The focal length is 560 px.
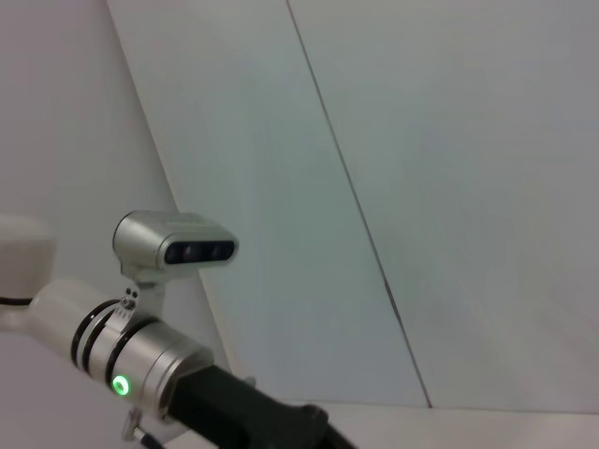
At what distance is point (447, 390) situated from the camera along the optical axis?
649mm

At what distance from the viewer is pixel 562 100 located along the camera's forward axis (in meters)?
0.499

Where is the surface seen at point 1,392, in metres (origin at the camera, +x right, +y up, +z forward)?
(-0.410, -0.225, 0.770)

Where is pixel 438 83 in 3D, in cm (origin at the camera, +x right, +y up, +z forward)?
(13.5, 14.5, 58.1)

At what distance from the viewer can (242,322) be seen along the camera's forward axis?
0.909 m

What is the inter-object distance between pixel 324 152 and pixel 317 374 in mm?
318

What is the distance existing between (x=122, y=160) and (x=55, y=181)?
109 millimetres

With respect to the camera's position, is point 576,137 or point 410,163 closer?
point 576,137

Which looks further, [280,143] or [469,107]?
[280,143]

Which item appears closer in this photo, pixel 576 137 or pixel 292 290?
pixel 576 137

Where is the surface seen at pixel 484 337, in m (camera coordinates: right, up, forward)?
(0.190, -0.118, 0.606)

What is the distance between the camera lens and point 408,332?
0.677m

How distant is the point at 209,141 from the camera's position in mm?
873

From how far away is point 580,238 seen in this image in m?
0.512

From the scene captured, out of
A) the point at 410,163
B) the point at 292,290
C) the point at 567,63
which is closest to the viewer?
the point at 567,63

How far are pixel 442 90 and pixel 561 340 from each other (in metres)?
0.271

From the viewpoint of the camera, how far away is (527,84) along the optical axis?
0.521 metres

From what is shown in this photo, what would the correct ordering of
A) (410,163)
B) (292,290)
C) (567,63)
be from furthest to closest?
(292,290), (410,163), (567,63)

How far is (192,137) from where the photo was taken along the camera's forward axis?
2.953 feet

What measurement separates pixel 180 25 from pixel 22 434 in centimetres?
62.2

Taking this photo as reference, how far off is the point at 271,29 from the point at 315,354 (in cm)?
44.4

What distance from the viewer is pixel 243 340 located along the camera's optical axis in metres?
0.918

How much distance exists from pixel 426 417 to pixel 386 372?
88 millimetres
